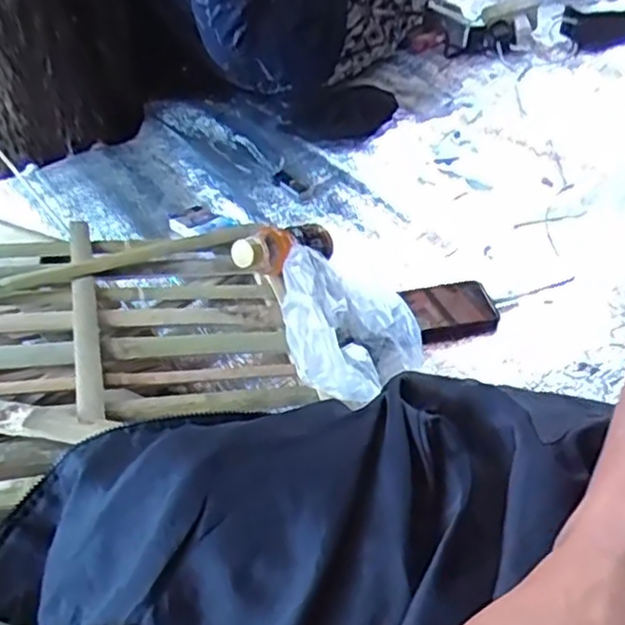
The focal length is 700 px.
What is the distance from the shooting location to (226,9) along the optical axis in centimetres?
103.7

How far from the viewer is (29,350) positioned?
663 mm

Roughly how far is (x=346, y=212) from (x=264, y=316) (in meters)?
0.309

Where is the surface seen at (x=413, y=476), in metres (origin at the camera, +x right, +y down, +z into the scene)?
(0.057, 0.092, 0.380)

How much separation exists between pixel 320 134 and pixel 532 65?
512mm

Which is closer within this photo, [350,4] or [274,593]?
[274,593]

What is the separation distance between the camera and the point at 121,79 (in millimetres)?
1247

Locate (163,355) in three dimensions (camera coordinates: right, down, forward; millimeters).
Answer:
(-143, 44, 685)

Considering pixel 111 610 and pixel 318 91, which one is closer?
pixel 111 610

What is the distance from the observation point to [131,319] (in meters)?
0.722

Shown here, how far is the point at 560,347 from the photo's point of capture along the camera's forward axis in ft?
2.350

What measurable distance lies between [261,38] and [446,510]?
3.031 ft

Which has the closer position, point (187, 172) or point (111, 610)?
point (111, 610)

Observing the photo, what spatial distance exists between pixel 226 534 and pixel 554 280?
0.575m

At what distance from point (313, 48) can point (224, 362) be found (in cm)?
80.2

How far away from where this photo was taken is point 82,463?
18.38 inches

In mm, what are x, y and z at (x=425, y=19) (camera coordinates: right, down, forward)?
(234, -590, 1506)

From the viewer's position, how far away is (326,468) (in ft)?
1.278

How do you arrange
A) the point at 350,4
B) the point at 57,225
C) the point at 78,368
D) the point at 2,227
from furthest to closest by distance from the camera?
the point at 350,4 > the point at 57,225 > the point at 2,227 > the point at 78,368

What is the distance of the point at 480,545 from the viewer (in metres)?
0.344

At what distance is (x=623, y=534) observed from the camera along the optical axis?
8.75 inches

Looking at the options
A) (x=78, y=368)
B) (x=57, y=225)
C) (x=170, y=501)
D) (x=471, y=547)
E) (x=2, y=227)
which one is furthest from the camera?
(x=57, y=225)

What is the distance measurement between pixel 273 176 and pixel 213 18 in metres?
0.223
